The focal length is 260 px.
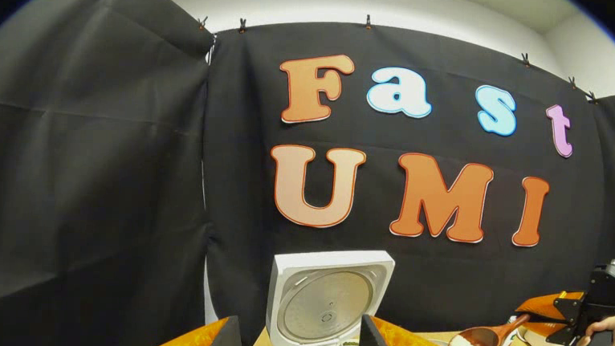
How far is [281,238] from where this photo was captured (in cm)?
82.8

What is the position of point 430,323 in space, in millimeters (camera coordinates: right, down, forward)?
(472, 604, 715)

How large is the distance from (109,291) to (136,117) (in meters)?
0.508

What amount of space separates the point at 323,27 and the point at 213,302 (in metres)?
1.332

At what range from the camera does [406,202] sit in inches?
30.44

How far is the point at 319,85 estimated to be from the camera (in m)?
0.857

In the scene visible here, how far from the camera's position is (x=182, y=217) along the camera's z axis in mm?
742

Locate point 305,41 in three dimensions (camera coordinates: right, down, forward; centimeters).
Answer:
(-0.3, -59.4, 89.0)

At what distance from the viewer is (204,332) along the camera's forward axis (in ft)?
0.345

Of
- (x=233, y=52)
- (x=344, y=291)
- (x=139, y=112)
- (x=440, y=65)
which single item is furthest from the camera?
(x=233, y=52)

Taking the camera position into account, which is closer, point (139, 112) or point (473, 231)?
point (139, 112)

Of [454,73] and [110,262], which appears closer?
[110,262]

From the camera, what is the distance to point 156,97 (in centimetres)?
65.0

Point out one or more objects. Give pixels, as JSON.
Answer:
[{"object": "wooden spoon", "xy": [479, 342]}]

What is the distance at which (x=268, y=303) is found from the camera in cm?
33.2

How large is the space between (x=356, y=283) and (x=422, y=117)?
674 mm

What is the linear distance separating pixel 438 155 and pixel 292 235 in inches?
22.80

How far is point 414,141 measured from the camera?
2.610 ft
